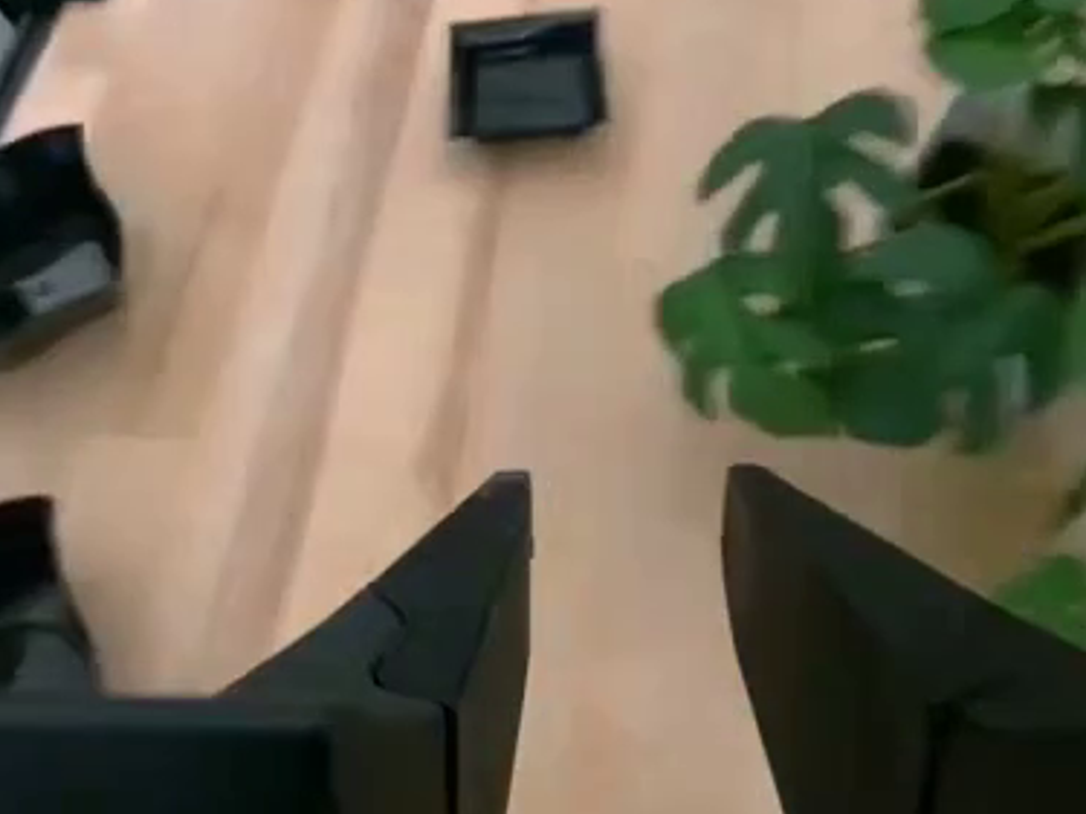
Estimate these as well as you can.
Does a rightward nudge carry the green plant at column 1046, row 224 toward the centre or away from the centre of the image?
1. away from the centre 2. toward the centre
1.
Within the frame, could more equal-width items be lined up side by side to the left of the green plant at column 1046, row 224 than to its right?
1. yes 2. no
1.
